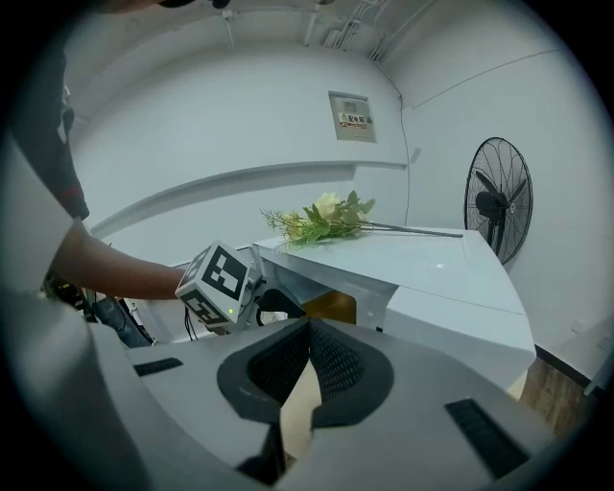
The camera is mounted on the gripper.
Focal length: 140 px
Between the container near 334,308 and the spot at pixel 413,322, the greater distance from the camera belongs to the container near 334,308.
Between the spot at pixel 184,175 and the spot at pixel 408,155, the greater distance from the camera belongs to the spot at pixel 408,155.
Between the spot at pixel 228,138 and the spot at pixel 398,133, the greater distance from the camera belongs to the spot at pixel 398,133.
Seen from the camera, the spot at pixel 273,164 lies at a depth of 106.3 cm.
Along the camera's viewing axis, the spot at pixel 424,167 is 114.6 cm out.
